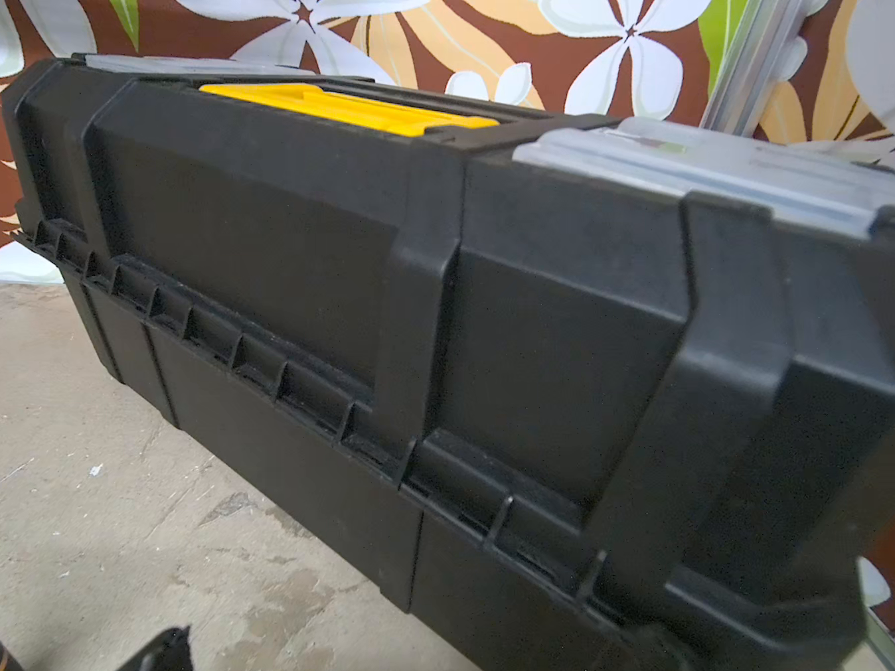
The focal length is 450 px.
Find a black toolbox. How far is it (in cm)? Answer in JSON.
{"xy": [594, 402], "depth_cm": 10.3}
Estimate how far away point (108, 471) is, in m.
0.265
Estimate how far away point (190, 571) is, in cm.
22.1
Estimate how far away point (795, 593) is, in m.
0.098
